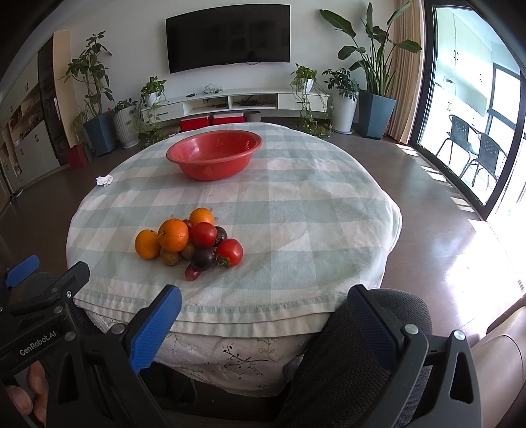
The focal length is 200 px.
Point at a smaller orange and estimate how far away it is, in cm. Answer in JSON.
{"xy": [200, 214], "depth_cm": 25.8}
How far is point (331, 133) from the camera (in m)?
1.926
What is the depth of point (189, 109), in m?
1.907
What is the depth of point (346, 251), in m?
0.250
